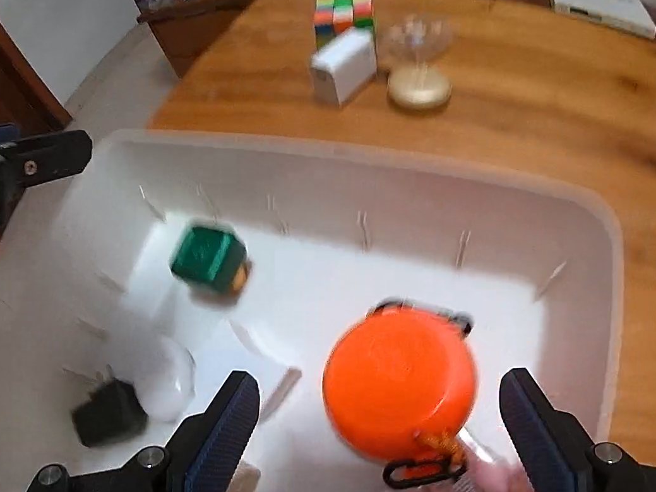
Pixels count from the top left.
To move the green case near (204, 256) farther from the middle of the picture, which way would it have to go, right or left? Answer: Left
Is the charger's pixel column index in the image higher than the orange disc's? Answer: No
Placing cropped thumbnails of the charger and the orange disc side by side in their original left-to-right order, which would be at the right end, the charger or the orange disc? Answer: The orange disc
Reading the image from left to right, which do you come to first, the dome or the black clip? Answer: The dome
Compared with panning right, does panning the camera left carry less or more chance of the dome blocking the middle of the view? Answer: More
